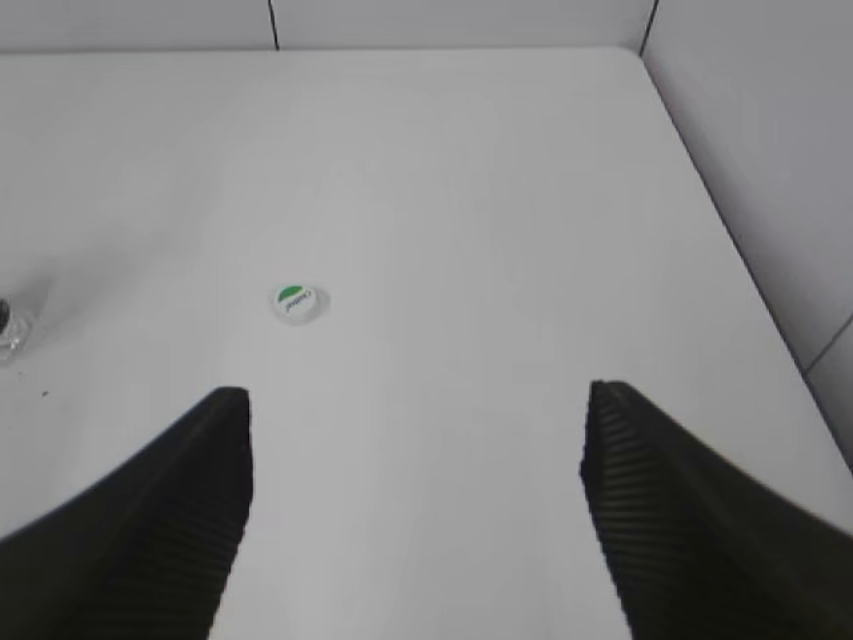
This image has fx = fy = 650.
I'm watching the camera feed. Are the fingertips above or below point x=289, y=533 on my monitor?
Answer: above
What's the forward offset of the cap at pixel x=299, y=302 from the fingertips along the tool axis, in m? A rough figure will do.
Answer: 0.33
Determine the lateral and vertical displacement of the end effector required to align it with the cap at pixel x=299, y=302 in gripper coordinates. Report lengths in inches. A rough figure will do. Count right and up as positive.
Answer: [-3, -5]
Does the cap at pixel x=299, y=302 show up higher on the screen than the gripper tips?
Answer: yes
